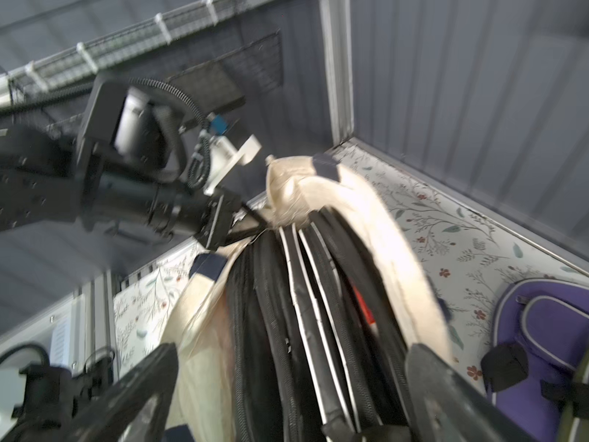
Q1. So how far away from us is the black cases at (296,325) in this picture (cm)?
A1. 27.0 centimetres

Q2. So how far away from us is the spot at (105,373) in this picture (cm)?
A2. 44.0 centimetres

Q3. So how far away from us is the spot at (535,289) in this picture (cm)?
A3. 37.2 centimetres

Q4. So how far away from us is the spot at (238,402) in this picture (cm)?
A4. 24.1 centimetres

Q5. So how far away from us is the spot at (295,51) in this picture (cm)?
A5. 57.4 centimetres

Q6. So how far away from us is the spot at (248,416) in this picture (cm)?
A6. 23.1 centimetres

